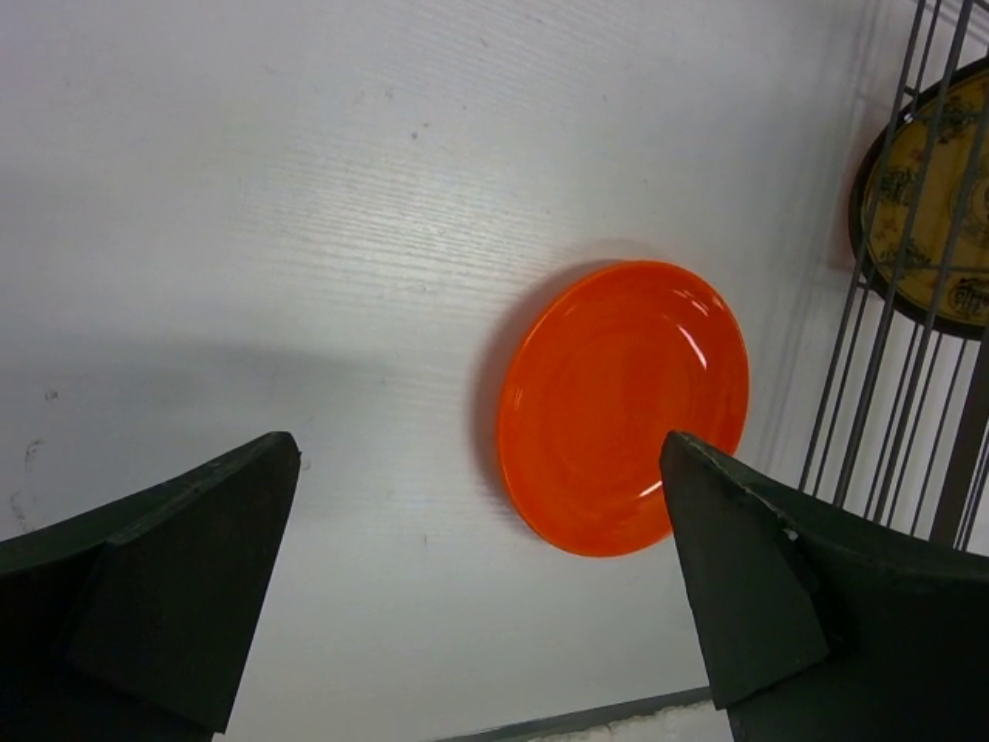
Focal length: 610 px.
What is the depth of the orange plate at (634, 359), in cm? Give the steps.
Actual size ≈ 14.6 cm
Edge pixels: (528, 522), (711, 289)
Apparent size = √((711 - 528)² + (522 - 289)²) = 296 px
Distance from the camera = focal length · actual size / apparent size = 610 · 14.6 / 296 = 30.1 cm
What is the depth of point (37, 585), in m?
0.067
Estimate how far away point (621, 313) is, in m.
0.292
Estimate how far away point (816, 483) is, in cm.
39.3
